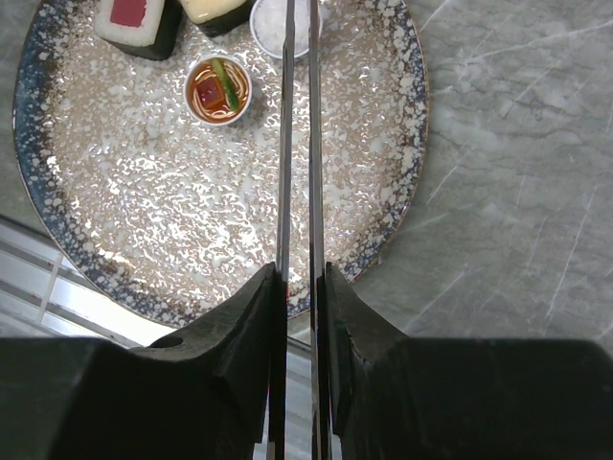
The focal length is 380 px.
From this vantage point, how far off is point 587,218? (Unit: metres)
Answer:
I'd estimate 0.234 m.
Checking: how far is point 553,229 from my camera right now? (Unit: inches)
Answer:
Looks like 9.3 in.
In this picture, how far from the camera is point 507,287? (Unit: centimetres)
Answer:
Maybe 24.3 cm.
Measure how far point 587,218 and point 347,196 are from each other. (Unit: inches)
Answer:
Looks like 6.0 in.
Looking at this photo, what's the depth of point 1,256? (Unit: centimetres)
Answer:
28.3 cm.
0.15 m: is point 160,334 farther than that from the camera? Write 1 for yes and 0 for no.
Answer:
1
